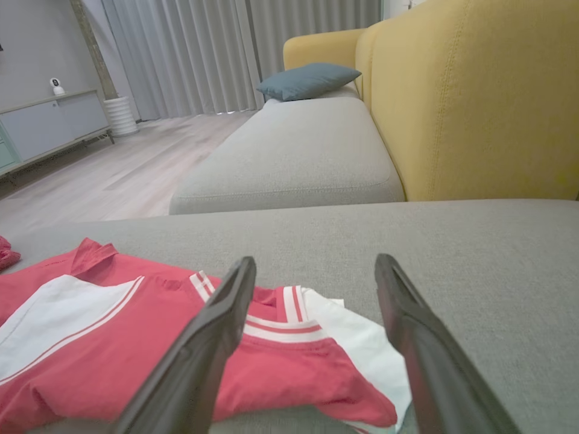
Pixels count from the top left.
- the garment near (x=106, y=350)/the surface at (x=532, y=351) farther from lens: the garment near (x=106, y=350)
- which nearer the surface at (x=164, y=262) or the surface at (x=370, y=94): the surface at (x=164, y=262)
- range the garment near (x=106, y=350) to the surface at (x=228, y=91): 392.9cm
- the surface at (x=228, y=91) depth from viewpoint: 377.6cm
- the surface at (x=310, y=369) camera depth: 19.1cm
